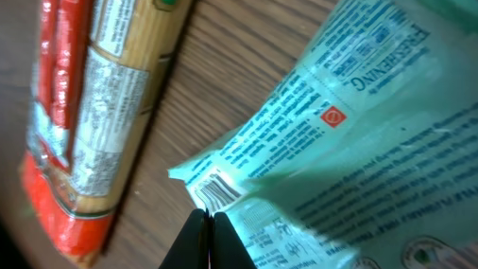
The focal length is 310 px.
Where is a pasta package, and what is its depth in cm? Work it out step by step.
Location: (79, 156)
Edge pixels: (36, 66), (152, 109)
Apparent size = sqrt((152 - 36)^2 + (109 - 66)^2) = 124 px
Actual size: about 5.8 cm
Depth = focal length * actual size / apparent size = 310 * 5.8 / 124 = 14.5 cm
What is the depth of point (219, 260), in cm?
6.3
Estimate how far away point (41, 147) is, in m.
0.17
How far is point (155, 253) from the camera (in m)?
0.18
